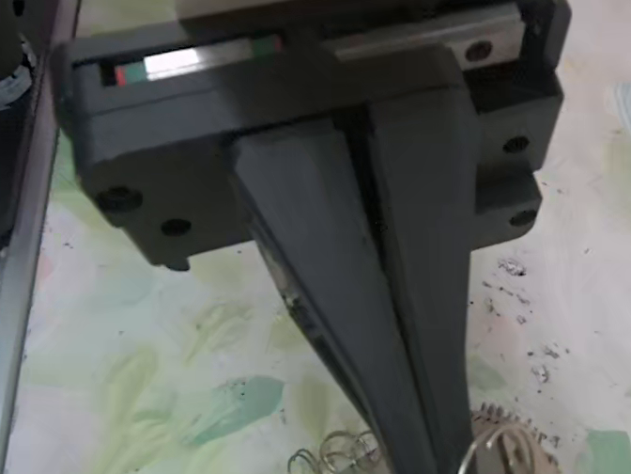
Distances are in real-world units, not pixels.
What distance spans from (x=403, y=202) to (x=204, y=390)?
0.668 ft

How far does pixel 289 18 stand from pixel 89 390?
20.9 cm

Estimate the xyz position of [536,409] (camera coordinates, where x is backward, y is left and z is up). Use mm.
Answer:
(-305, -115, -84)

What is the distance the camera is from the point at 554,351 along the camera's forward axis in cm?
33.0

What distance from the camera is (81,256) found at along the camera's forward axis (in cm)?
33.3

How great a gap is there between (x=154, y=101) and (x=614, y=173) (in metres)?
0.406

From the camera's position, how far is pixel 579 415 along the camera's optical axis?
306 millimetres

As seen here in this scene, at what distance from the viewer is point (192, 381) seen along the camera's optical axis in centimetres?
29.6

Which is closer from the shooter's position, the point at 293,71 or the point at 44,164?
the point at 293,71

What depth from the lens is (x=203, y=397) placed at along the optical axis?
0.956ft

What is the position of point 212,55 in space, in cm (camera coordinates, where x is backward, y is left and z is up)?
(-12.8, 1.7, 3.0)

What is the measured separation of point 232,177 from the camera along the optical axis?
120 mm

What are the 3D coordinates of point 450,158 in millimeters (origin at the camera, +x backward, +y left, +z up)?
(-115, -25, 13)

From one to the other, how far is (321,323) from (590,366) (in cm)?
26.9

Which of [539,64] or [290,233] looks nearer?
[290,233]

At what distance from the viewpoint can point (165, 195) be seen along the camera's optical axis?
13.2cm

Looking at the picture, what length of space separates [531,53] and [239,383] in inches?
8.08

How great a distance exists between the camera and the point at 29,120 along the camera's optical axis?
376 millimetres

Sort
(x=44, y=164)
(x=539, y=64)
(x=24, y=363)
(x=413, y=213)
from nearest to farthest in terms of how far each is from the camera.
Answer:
(x=413, y=213)
(x=539, y=64)
(x=24, y=363)
(x=44, y=164)

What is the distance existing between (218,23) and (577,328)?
285 mm

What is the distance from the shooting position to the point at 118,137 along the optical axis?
121 mm

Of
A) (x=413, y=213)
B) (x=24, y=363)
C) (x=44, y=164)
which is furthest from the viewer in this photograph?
(x=44, y=164)
